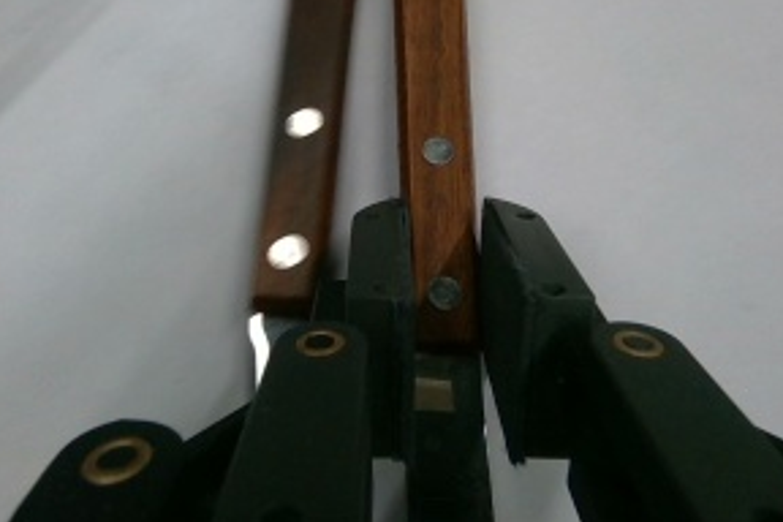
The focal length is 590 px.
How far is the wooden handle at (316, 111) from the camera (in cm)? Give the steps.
Actual span ≈ 1.3 cm
Endpoints: (278, 107), (340, 115)
Span in pixels = √((340 − 278)² + (115 − 107)²) = 63 px
Distance = focal length × actual span / span in pixels = 590 × 1.3 / 63 = 12.2 cm
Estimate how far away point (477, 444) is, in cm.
8.4
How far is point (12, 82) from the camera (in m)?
0.13
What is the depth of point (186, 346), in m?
0.11
